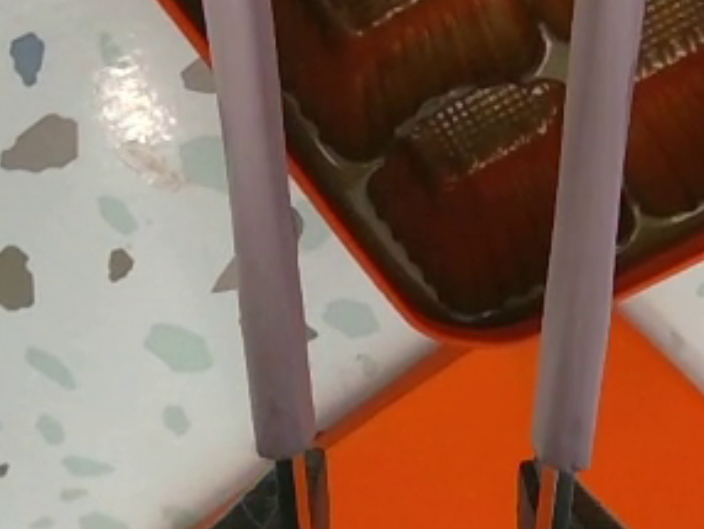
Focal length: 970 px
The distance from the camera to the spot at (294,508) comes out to 113 mm.
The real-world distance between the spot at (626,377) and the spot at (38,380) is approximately 166 mm.
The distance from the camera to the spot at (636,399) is 281 mm.
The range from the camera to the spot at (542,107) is 223 mm.
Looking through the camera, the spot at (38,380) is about 271 mm away.
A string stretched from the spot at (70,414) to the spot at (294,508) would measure 182 mm.
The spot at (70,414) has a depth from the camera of 279 mm.
